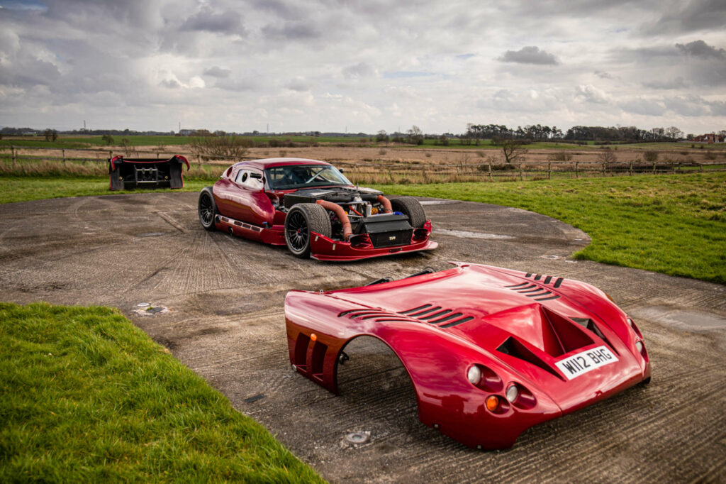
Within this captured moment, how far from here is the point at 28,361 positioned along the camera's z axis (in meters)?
3.68

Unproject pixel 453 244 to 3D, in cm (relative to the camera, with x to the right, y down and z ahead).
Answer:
(159, 4, 893)

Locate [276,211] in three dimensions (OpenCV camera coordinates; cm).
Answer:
(-145, -52, 856)

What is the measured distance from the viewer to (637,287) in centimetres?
619

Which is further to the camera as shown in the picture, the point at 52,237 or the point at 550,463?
the point at 52,237

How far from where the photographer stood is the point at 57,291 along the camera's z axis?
5.84m

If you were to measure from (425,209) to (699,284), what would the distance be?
309 inches

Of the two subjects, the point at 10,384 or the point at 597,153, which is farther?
the point at 597,153

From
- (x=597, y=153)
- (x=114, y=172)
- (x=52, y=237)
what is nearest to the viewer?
(x=52, y=237)

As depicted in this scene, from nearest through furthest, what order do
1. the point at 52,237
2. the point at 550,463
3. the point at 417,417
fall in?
the point at 550,463 → the point at 417,417 → the point at 52,237

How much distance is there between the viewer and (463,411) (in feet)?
8.20

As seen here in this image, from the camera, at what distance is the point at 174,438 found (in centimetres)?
277

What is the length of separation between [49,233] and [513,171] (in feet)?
81.5

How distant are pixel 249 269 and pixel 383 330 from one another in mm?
4612

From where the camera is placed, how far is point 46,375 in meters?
3.47

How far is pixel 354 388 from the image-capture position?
348 cm

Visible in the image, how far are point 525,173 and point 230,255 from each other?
2402 cm

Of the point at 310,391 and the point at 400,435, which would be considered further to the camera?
the point at 310,391

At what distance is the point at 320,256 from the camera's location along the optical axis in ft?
24.9

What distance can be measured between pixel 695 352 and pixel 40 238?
9790 millimetres

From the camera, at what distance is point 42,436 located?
2.72 m

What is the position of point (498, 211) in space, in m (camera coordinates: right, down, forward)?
(3.54, -0.79, 13.25)

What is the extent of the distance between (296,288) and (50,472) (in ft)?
12.5
